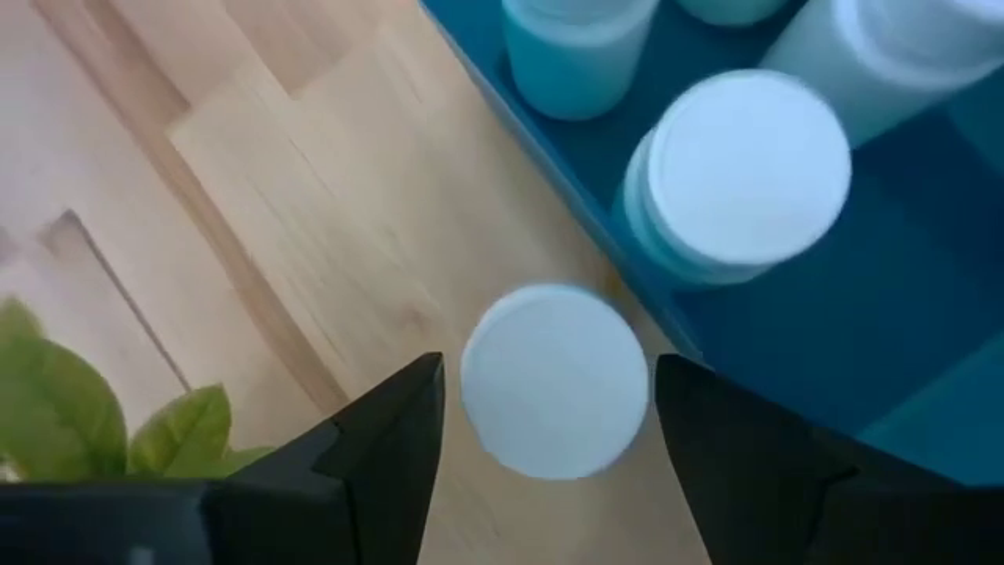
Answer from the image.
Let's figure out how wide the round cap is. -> ~35 mm
